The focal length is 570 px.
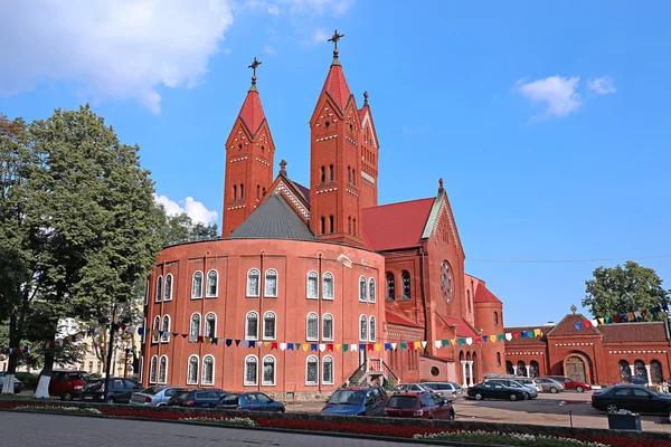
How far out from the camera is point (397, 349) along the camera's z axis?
41.2m

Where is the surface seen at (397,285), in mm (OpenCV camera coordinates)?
(5364, 5364, 48844)

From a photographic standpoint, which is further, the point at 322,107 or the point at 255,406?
the point at 322,107

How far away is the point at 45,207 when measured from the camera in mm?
29578

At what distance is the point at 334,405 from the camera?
20.4 metres

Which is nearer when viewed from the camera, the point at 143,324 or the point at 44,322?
the point at 44,322

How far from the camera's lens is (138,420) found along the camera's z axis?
1988 centimetres

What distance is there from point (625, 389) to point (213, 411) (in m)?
18.3

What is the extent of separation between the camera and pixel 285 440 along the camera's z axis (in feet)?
48.9

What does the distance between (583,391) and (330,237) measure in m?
26.4

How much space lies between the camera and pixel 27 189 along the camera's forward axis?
30391 millimetres

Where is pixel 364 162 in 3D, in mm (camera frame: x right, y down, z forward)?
(3015, -6444, 59750)

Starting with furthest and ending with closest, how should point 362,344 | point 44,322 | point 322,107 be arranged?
1. point 322,107
2. point 362,344
3. point 44,322

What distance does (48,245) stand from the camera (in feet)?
101

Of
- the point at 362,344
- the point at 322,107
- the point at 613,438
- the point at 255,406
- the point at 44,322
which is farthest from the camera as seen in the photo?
the point at 322,107

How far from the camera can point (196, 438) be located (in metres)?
14.8

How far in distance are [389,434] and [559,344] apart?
49.0 metres

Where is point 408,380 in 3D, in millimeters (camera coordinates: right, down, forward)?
(5407, 11599, 41719)

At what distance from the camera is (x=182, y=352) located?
34.9 metres

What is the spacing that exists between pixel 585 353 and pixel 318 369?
35047mm

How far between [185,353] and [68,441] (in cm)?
2167

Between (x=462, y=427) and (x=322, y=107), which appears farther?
(x=322, y=107)

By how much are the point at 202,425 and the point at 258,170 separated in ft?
110
